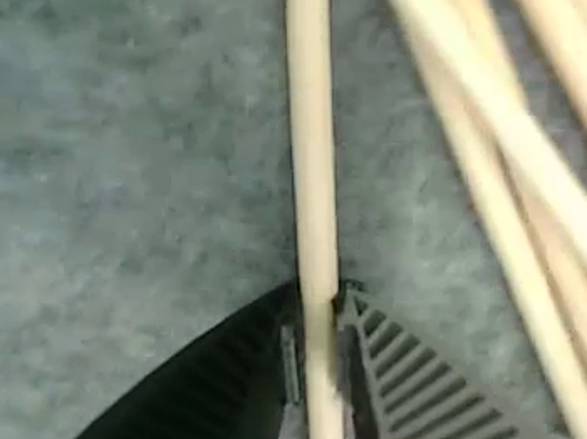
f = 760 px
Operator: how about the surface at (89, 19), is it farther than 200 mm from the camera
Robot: nope
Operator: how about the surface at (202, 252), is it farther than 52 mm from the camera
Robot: yep
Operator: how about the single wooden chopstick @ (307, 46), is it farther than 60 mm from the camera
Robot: yep
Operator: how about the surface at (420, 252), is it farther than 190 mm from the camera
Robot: nope
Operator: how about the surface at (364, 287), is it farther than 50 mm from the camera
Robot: yep
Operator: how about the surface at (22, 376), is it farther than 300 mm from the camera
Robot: nope
